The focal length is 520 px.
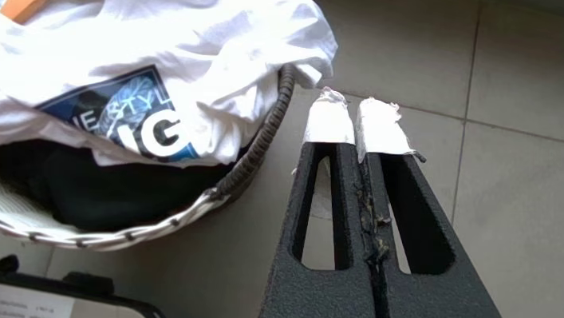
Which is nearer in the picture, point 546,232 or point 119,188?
point 119,188

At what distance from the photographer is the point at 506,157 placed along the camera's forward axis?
84.1 cm

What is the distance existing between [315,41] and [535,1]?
0.567 m

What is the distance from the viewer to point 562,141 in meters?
0.846

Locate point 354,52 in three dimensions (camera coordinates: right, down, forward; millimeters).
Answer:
(125, -182, 868)

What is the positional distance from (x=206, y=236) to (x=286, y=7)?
423mm

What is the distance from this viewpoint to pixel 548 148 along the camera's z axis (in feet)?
2.768

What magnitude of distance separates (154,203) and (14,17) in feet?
0.760

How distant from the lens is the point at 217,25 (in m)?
0.489

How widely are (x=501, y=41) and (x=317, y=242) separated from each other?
0.473 meters

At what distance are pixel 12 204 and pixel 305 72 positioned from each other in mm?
333

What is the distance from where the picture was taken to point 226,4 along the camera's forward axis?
49.4 centimetres

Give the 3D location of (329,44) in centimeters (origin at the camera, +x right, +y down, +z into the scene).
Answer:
(5.1, -12.0, 53.3)

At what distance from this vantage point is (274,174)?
82.7 centimetres

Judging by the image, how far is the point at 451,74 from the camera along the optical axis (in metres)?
0.862

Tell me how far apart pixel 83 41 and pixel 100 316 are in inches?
10.96

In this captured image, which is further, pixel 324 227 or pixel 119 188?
pixel 324 227

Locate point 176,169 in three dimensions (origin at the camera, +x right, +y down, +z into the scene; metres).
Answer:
(-0.100, 0.010, 0.500)

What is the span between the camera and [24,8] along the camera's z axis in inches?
20.27

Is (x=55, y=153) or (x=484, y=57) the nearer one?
(x=55, y=153)

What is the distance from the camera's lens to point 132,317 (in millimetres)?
550
